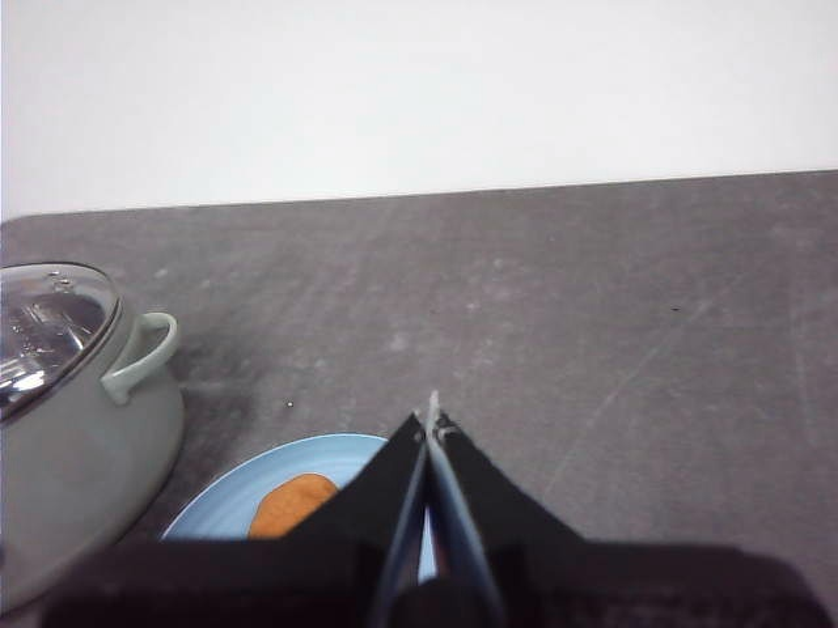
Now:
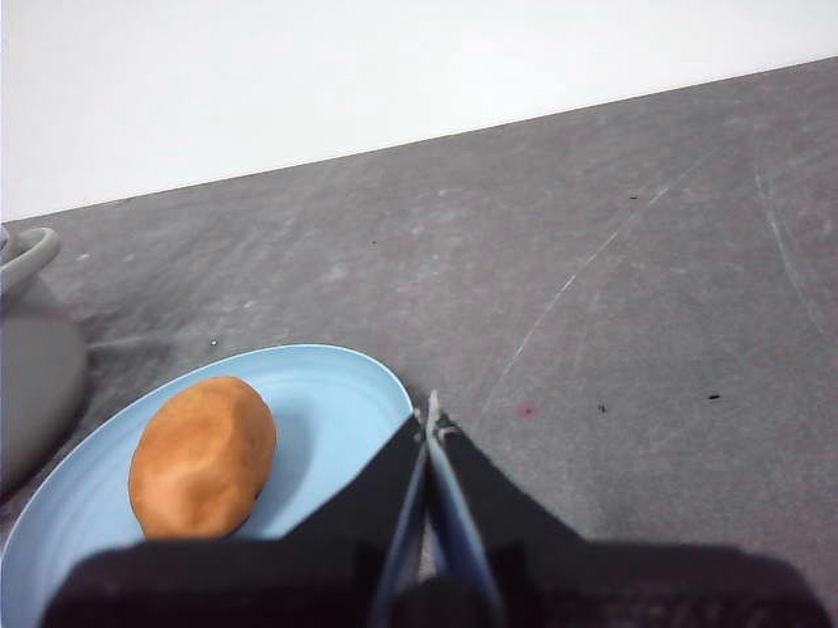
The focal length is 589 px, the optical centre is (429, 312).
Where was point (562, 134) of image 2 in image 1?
[615, 211]
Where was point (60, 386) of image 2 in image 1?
[169, 448]
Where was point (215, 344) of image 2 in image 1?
[291, 406]
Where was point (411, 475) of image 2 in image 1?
on the gripper
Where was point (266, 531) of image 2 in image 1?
hidden
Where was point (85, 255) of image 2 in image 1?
[164, 272]
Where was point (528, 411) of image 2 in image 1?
hidden
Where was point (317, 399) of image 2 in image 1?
hidden
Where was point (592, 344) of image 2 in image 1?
[626, 475]
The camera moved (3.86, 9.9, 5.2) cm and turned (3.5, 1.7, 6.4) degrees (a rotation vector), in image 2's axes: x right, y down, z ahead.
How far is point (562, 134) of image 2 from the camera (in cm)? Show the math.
Match in image 1: (615, 211)
Lens distortion: small
Corrected for the turn = (615, 211) rotated by (-3.5, -1.7, -6.4) degrees = (584, 230)
Disparity in y = 230 − 134 = 96 px
Pixels from centre = 230 − 312 = -82 px
Depth = (focal length × move down − pixels from centre × move ahead) ÷ disparity = (589 × 9.9 − (-82) × 5.2) ÷ 96 = (5831.1 − (-426.4)) ÷ 96 = 6257.5 ÷ 96 = 65.2 cm
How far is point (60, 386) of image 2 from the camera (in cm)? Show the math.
Match in image 1: (169, 448)
Lens distortion: small
Corrected for the turn = (169, 448) rotated by (-3.5, -1.7, -6.4) degrees = (162, 519)
Disparity in y = 519 − 386 = 133 px
Pixels from centre = 519 − 312 = 207 px
Depth = (focal length × move down − pixels from centre × move ahead) ÷ disparity = (589 × 9.9 − 207 × 5.2) ÷ 133 = (5831.1 − 1076.4) ÷ 133 = 4754.7 ÷ 133 = 35.7 cm
